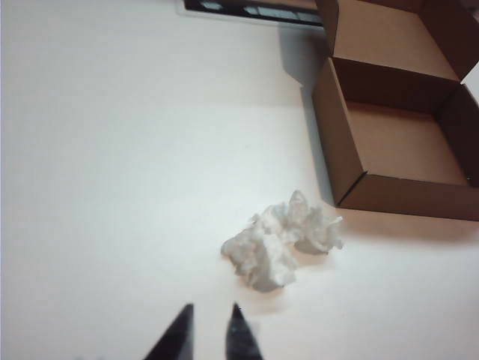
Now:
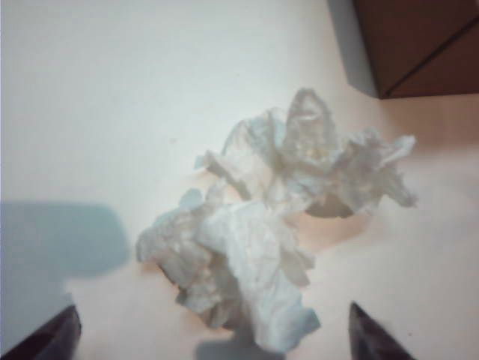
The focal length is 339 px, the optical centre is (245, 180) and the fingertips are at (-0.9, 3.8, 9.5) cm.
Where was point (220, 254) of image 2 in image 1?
[259, 245]
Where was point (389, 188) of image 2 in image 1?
[332, 239]
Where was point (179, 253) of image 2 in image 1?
[241, 246]
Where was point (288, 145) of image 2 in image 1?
[289, 213]
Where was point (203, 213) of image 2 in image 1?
[254, 229]
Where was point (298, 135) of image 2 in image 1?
[293, 208]
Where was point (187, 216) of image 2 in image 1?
[247, 230]
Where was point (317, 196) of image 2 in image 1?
[300, 237]
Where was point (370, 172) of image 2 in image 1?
[319, 222]
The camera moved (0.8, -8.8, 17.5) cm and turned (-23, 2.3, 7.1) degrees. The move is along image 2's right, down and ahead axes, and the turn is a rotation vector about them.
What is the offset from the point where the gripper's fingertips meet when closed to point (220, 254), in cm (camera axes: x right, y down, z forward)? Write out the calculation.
Same point in image 1: (259, 245)
Lens distortion: small
Without the rotation = (259, 245) rotated by (23, -2.3, -7.1) degrees = (245, 106)
Disparity in y = 106 - 254 = -148 px
Pixels from centre = 106 - 180 = -74 px
Depth = (focal length * move down - pixels from centre * move ahead) / disparity = (339 * (-8.8) - (-74) * 17.5) / (-148) = (-2983.2 - (-1295)) / (-148) = -1688.2 / (-148) = 11.4 cm
Right of the camera = (x - centre x) * depth / focal length = (220 - 245) * 11.4 / 339 = -0.8 cm
Down from the camera = (y - centre y) * depth / focal length = (254 - 180) * 11.4 / 339 = 2.5 cm
From the fingertips = (right, down, depth) - fingertips = (-0.8, 2.5, 11.4) - (-0.9, 3.8, 9.5) = (0.1, -1.3, 1.9) cm
Would closing now pinch that exact spot? no
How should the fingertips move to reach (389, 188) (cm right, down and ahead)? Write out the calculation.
Same point in image 1: (332, 239)
Lens distortion: small
Without the rotation = (332, 239) rotated by (23, -2.3, -7.1) degrees = (317, 91)
Disparity in y = 91 - 188 = -97 px
Pixels from centre = 91 - 180 = -89 px
Depth = (focal length * move down - pixels from centre * move ahead) / disparity = (339 * (-8.8) - (-89) * 17.5) / (-97) = (-2983.2 - (-1557.5)) / (-97) = -1425.7 / (-97) = 14.7 cm
Right of the camera = (x - centre x) * depth / focal length = (389 - 245) * 14.7 / 339 = 6.2 cm
Down from the camera = (y - centre y) * depth / focal length = (188 - 180) * 14.7 / 339 = 0.3 cm
From the fingertips = (right, down, depth) - fingertips = (6.2, 0.3, 14.7) - (-0.9, 3.8, 9.5) = (7.1, -3.5, 5.2) cm
Would closing now pinch that exact spot? no
